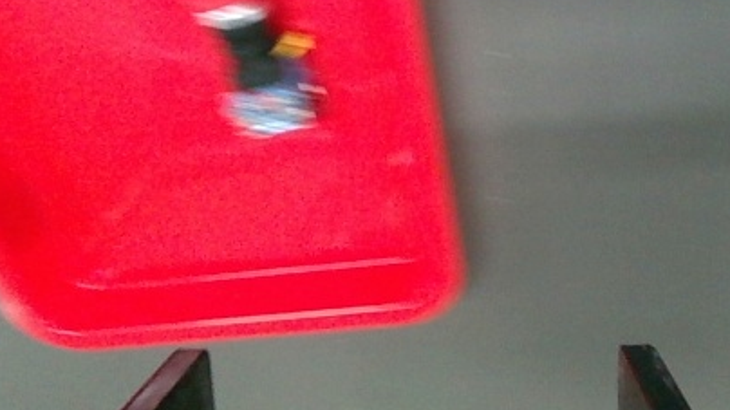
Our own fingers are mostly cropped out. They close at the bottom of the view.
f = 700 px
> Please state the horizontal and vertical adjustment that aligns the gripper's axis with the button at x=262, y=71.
0.086 meters to the left, 0.074 meters up
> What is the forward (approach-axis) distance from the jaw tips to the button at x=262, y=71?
approximately 0.179 meters
